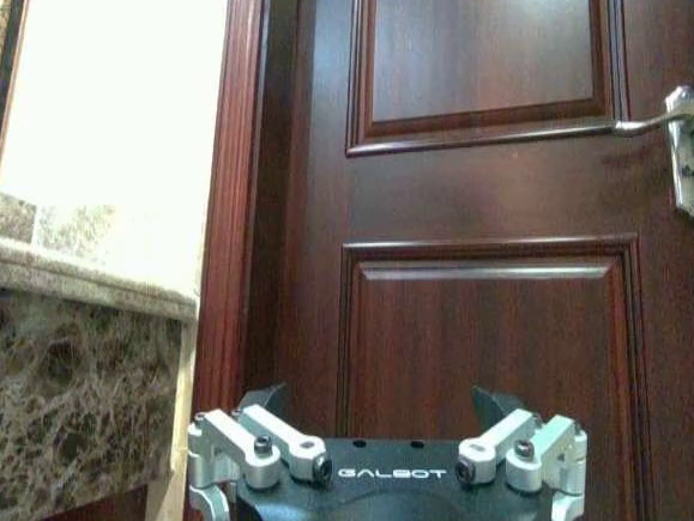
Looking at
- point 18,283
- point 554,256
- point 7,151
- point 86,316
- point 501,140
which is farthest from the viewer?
point 7,151

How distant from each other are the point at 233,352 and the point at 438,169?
39.3 centimetres

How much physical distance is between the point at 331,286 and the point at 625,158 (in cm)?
47.8

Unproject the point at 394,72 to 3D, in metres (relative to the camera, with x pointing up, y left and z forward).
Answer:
(0.254, -0.086, 0.696)

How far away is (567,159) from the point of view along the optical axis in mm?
587

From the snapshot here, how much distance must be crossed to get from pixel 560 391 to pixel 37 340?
0.65m

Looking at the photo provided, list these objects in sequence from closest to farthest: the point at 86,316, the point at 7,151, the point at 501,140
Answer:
the point at 86,316, the point at 501,140, the point at 7,151

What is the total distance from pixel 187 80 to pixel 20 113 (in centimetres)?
29.7

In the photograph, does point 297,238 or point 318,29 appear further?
point 318,29

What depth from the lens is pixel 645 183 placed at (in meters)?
0.55

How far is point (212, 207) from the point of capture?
61.9 cm

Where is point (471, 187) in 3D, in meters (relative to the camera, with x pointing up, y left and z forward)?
(0.089, -0.203, 0.624)

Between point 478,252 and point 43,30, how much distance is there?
84.8cm

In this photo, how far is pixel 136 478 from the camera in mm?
514

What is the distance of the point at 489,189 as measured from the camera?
61.5 centimetres

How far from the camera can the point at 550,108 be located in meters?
0.61

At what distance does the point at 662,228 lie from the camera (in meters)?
0.53

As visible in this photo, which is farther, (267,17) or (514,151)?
(267,17)

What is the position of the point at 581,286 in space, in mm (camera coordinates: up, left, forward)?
(-29, -346, 556)

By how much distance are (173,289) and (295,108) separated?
344 millimetres

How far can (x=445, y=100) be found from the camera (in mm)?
661

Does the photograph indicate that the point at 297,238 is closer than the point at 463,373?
No

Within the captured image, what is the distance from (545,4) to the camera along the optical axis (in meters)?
0.64
